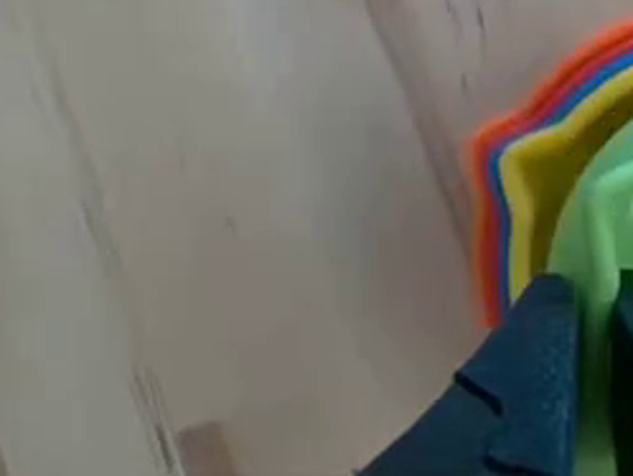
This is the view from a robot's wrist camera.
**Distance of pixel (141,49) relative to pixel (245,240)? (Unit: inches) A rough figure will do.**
2

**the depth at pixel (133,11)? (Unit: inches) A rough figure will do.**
8

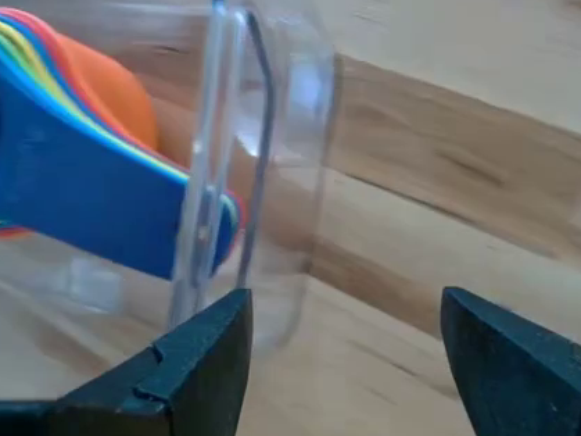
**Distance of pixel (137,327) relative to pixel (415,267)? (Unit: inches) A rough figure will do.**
5

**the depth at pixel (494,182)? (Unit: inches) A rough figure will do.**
6

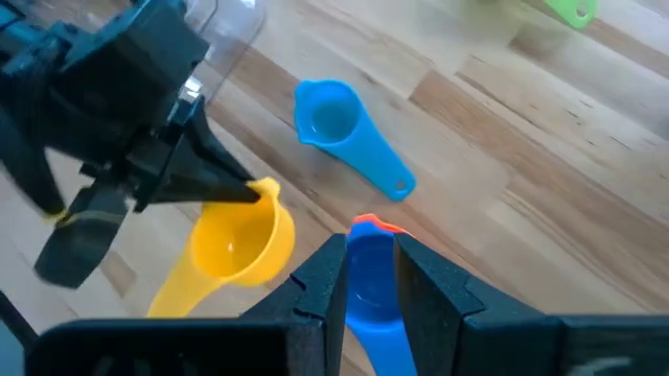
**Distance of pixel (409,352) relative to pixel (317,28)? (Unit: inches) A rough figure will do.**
12

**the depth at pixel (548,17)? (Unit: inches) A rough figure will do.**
12

